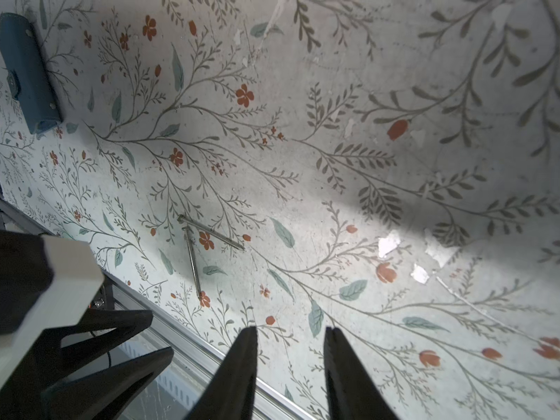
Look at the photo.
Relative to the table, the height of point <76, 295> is 10.5 centimetres.
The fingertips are 7.4 centimetres off the table.
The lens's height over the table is 14.4 centimetres.
